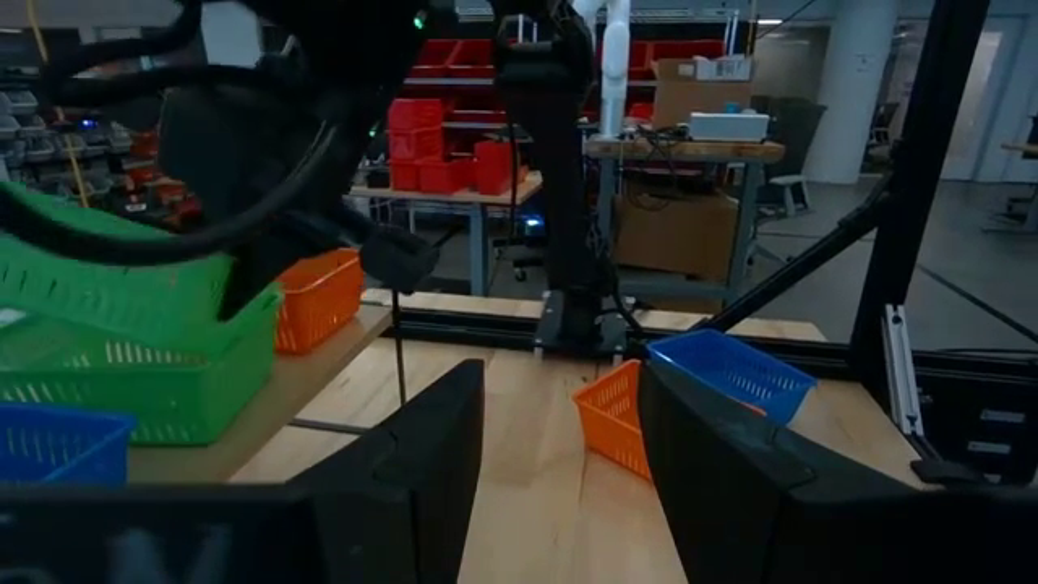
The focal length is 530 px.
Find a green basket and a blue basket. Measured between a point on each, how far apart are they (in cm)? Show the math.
Green basket: pixel (132, 383), depth ≈ 27.4 cm
Blue basket: pixel (737, 370), depth ≈ 64.4 cm
Offset in the image plane ≈ 47.2 cm
Depth offset = 64.4 - 27.4 = 37.0 cm
Total distance = sqrt(offset in the image plane^2 + depth offset^2) = sqrt(47.2^2 + 37.0^2) = 60.0 cm
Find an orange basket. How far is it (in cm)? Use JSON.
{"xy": [321, 283], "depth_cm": 41.4}
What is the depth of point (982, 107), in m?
4.763
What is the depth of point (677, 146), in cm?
222.2
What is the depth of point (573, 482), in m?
0.502
